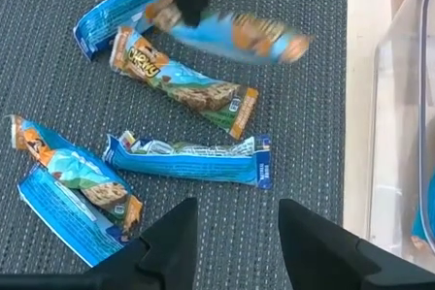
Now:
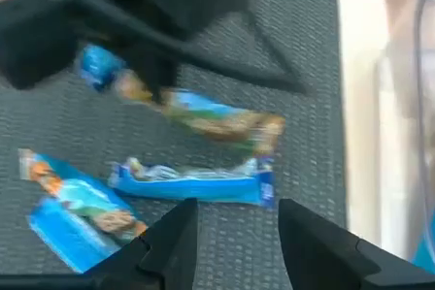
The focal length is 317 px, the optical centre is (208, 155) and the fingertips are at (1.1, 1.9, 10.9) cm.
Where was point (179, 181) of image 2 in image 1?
[173, 157]
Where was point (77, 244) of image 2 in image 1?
[66, 217]
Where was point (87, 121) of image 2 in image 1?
[78, 91]
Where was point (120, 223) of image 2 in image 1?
[112, 197]
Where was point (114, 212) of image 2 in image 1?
[106, 186]
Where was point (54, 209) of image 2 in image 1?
[43, 179]
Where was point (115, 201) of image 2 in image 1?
[107, 174]
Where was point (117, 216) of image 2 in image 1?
[109, 189]
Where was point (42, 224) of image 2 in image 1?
[30, 195]
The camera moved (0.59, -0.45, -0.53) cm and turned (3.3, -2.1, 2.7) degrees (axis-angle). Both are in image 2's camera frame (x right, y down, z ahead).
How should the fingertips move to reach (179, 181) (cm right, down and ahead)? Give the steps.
Match in image 1: (173, 157)
Lens distortion: small
Corrected for the turn = (173, 157) rotated by (-3.3, 2.1, -2.7) degrees = (185, 177)
Shift in x = 185 - 179 = 6 px, too small to triangulate
Depth by eye ≈ 24.8 cm
Right of the camera = (x - centre x) · depth / focal length = (179 - 208) · 24.8 / 317 = -2.3 cm
Down from the camera = (y - centre y) · depth / focal length = (181 - 155) · 24.8 / 317 = 2.0 cm
From the fingertips = (right, down, depth) - fingertips = (-2.3, 2.0, 24.8) - (1.1, 1.9, 10.9) = (-3.4, 0.1, 13.9) cm
Between the fingers? no
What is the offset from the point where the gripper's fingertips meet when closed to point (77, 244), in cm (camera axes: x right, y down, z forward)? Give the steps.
Match in image 1: (66, 217)
Lens distortion: small
Corrected for the turn = (66, 217) rotated by (-3.3, 2.1, -2.7) degrees = (81, 241)
Shift in x = 81 - 77 = 4 px, too small to triangulate
Depth by eye ≈ 24.2 cm
Right of the camera = (x - centre x) · depth / focal length = (77 - 208) · 24.2 / 317 = -10.0 cm
Down from the camera = (y - centre y) · depth / focal length = (244 - 155) · 24.2 / 317 = 6.8 cm
From the fingertips = (right, down, depth) - fingertips = (-10.0, 6.8, 24.2) - (1.1, 1.9, 10.9) = (-11.1, 4.9, 13.3) cm
Between the fingers? no
